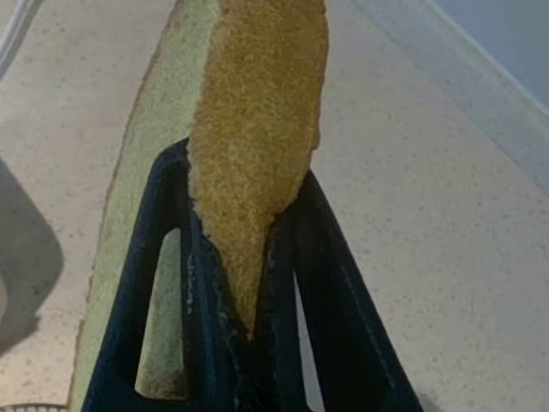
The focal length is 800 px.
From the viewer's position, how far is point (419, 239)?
1.927 feet

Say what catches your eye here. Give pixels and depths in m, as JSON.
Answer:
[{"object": "bread", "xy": [251, 90], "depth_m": 0.111}]

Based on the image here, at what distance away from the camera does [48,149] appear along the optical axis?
0.557 m

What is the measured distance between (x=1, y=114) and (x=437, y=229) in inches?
12.87

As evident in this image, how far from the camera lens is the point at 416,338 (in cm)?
55.1

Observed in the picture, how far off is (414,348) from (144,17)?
0.324 m

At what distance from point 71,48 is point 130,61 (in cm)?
4.8

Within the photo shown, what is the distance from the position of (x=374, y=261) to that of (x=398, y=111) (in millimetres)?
134

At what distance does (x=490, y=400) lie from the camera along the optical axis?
0.543m

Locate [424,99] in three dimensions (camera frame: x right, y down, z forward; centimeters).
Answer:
(11.4, -8.3, 64.8)

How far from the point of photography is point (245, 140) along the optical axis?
108 mm

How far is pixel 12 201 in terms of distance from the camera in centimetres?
53.2

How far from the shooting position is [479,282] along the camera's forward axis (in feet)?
1.909

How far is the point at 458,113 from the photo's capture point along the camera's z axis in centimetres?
64.8

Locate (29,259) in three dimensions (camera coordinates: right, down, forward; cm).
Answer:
(-16.5, 3.6, 51.5)
